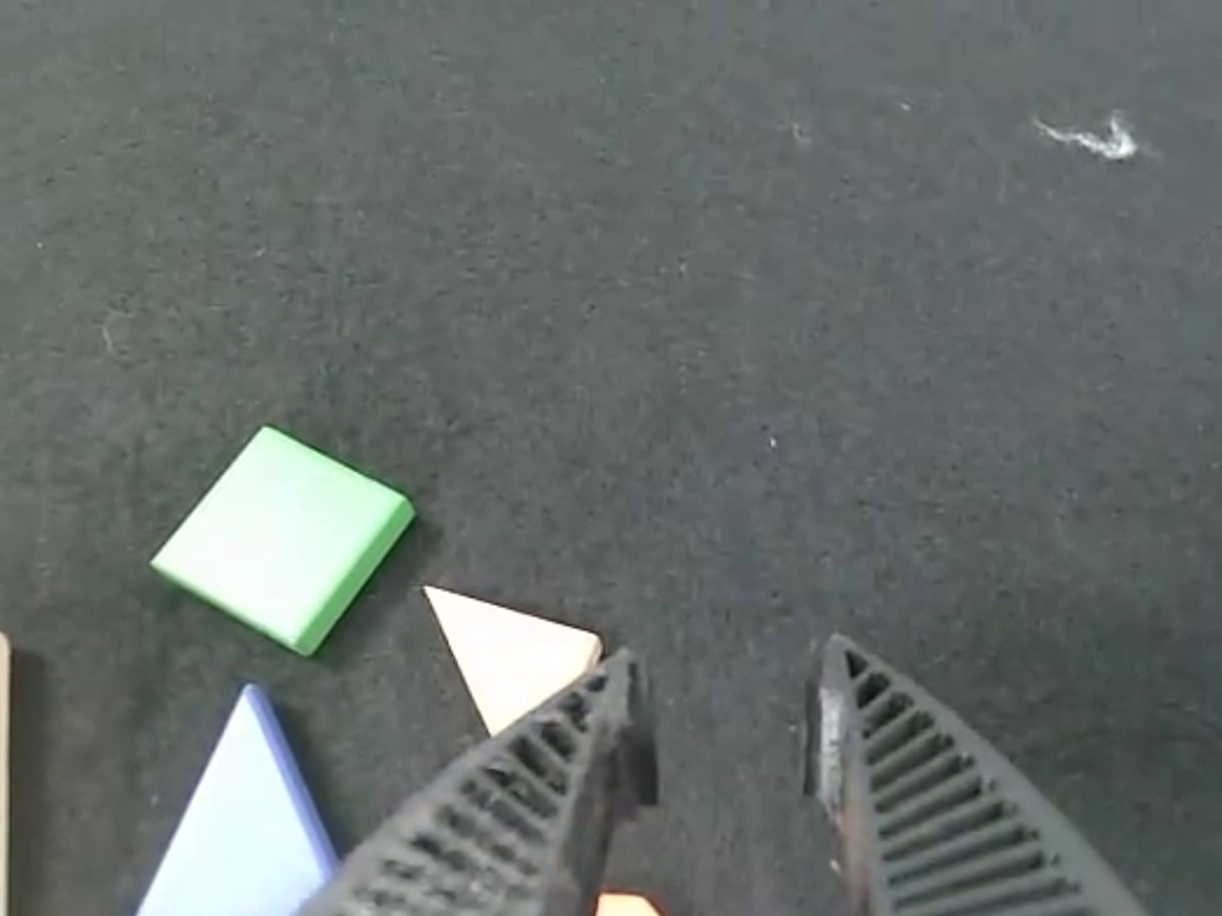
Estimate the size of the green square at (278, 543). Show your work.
Actual size ≈ 3.5 cm
Edges: (227, 614), (338, 464)
Apparent size = sqrt((338 - 227)^2 + (614 - 464)^2) = 187 px
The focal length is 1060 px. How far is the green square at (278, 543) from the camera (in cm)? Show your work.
Distance = focal length * actual size / apparent size = 1060 * 3.5 / 187 = 19.8 cm
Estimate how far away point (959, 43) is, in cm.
26.9
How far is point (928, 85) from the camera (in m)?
0.263
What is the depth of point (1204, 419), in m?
0.221
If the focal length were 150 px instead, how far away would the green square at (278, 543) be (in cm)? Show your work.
Distance = focal length * actual size / apparent size = 150 * 3.5 / 187 = 2.8 cm
